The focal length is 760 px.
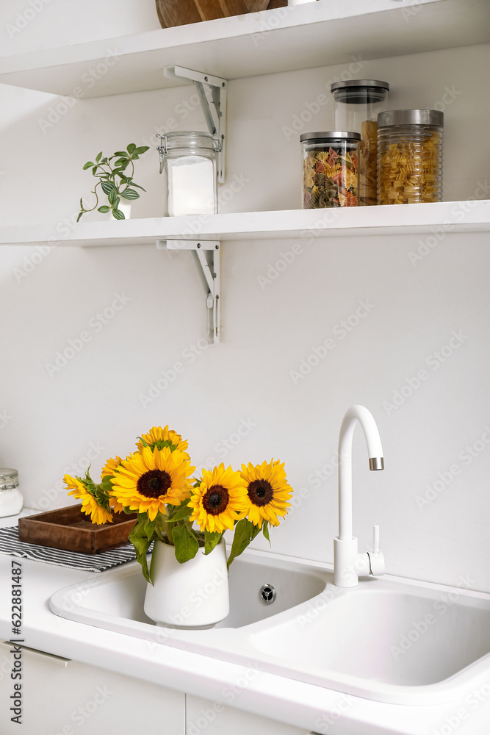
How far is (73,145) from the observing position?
6.10 ft

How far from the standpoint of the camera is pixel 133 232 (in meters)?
1.41

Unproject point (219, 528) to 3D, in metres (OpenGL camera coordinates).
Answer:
(-0.04, -0.26, -1.22)

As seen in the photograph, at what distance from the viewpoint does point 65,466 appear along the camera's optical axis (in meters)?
1.94

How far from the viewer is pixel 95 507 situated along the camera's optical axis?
1334 mm

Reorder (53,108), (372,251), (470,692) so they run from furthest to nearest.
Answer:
(53,108) → (372,251) → (470,692)

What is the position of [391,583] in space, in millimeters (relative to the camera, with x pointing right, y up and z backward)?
(269, -398, -1403)

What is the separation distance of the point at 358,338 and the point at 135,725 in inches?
31.0

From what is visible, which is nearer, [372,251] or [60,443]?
[372,251]

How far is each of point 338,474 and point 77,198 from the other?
0.95 meters

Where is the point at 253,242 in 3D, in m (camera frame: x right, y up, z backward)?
(0.02, 0.26, -1.60)

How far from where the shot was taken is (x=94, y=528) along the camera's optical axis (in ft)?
5.65

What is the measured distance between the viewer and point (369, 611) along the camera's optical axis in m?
1.37

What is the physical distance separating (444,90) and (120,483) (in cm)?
88

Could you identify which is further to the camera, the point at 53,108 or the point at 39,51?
the point at 53,108

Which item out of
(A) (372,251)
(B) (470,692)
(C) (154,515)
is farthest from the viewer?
(A) (372,251)

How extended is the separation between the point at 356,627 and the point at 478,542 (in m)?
0.27

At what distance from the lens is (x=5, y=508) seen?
1.90 meters

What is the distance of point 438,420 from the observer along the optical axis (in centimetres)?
141

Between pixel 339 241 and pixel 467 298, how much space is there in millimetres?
280

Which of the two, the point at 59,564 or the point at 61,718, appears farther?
the point at 59,564

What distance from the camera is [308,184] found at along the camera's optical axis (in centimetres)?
129

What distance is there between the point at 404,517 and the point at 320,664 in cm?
32
